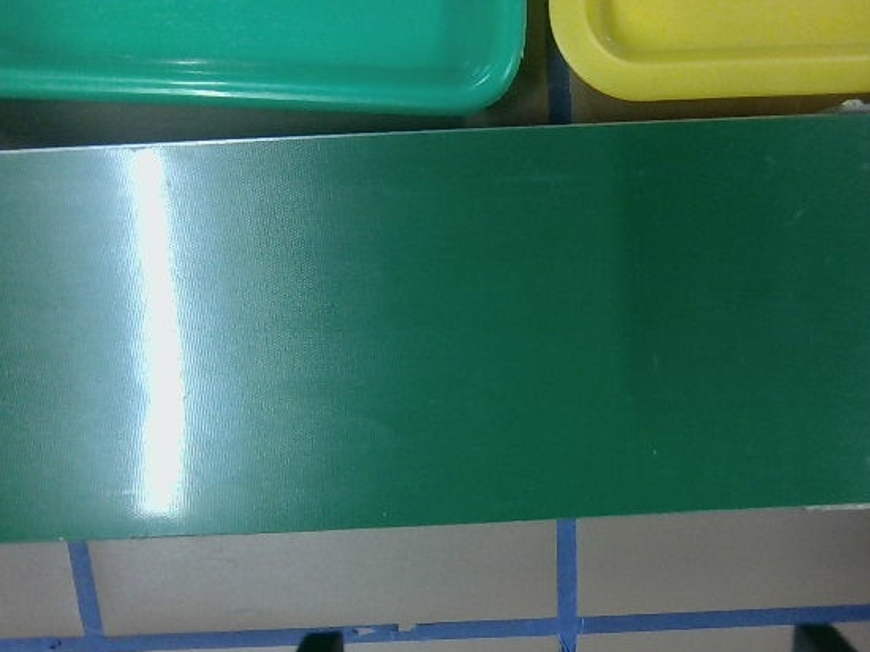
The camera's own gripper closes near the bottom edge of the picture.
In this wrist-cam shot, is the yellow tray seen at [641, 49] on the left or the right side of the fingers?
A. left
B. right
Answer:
B
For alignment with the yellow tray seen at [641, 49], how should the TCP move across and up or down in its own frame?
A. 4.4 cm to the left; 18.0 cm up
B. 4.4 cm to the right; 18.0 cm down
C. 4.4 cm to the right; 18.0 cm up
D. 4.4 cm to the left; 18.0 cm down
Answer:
C
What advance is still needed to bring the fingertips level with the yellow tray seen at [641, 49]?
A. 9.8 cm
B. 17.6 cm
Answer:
B
